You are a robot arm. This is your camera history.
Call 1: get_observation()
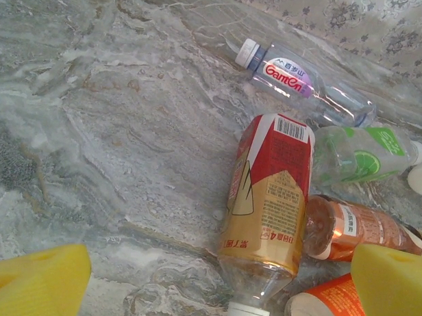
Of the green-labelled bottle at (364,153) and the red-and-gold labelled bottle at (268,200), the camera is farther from the green-labelled bottle.
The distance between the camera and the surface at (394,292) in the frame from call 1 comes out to 0.070 metres.
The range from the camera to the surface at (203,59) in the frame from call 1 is 0.343 metres.
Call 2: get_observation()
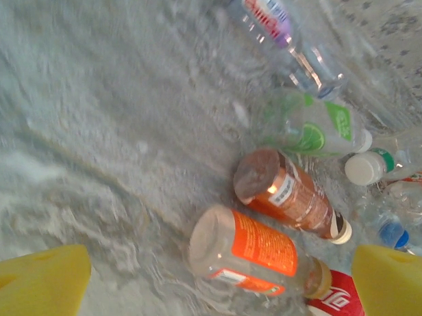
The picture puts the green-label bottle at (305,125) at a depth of 0.253 metres.
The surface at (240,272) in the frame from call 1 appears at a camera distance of 0.201 metres.
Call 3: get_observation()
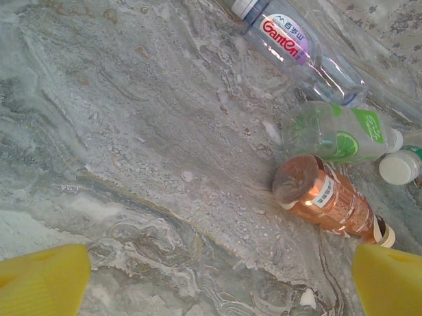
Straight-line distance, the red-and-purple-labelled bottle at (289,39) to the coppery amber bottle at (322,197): 0.165 metres.
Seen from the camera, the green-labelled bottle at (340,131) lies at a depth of 0.262 metres.
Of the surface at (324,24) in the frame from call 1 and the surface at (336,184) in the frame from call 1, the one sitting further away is the surface at (324,24) in the frame from call 1.
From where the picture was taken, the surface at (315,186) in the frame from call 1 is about 0.309 metres away.
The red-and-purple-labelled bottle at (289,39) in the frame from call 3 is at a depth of 0.277 metres.
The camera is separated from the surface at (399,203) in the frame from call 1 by 0.335 metres.
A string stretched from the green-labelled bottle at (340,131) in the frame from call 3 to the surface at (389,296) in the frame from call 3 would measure 0.214 metres.
